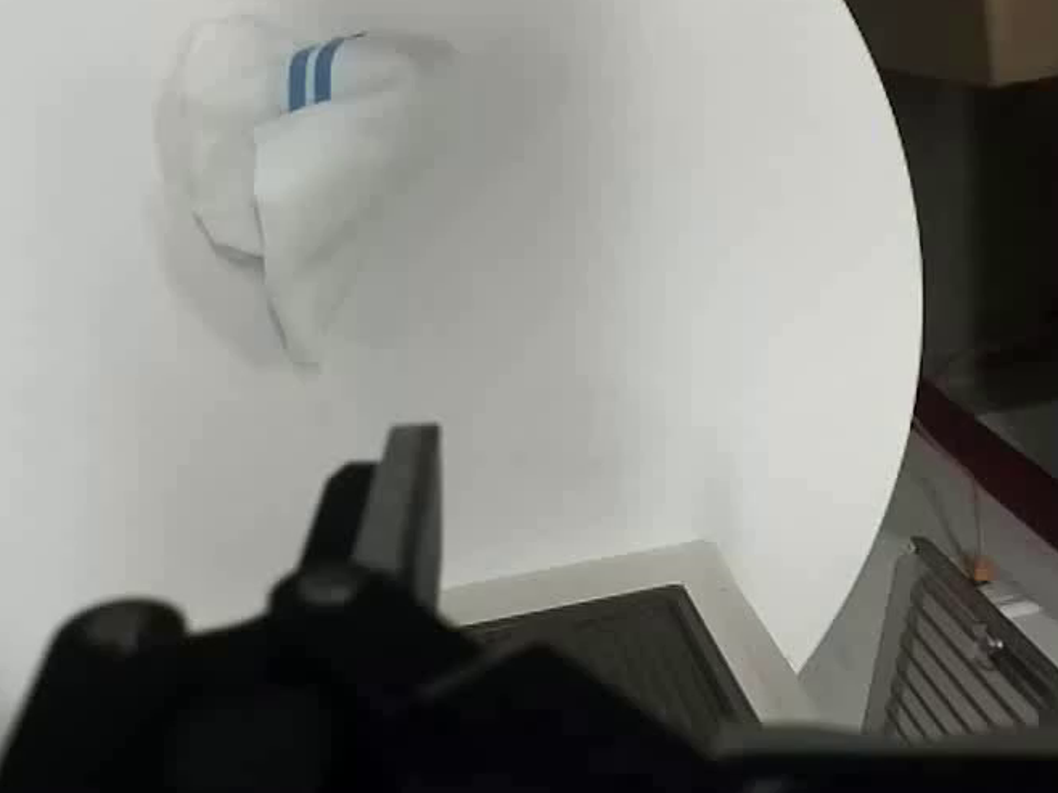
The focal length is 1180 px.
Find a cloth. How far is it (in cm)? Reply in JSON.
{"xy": [298, 132], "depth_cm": 66.4}
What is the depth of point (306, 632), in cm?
11.0
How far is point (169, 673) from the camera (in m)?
0.10
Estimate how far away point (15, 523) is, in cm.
78.7
